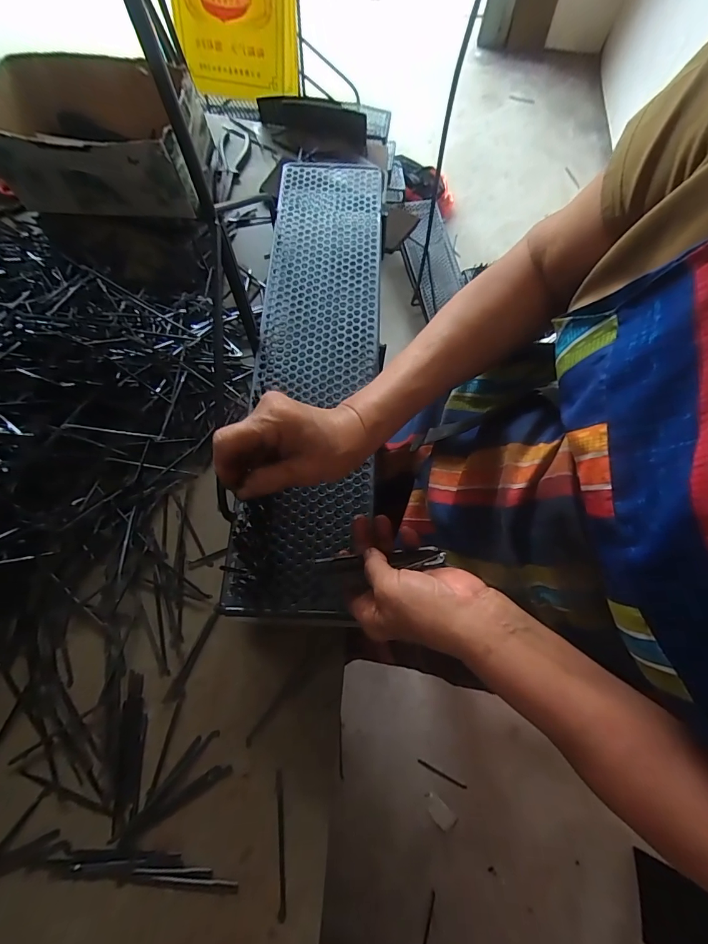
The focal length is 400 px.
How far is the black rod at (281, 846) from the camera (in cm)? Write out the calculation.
Edge pixels: (280, 769), (282, 924)
Physical size ≈ 14.9 cm
Size in the image = √((282 − 280)² + (924 − 769)²) = 155 px
Depth = focal length × physical size / size in the image = 400 × 14.9 / 155 = 38.5 cm
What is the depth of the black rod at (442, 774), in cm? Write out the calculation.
Edge pixels: (417, 760), (466, 788)
Physical size ≈ 12.0 cm
Size in the image = √((466 − 417)² + (788 − 760)²) = 56 px
Depth = focal length × physical size / size in the image = 400 × 12.0 / 56 = 85.7 cm
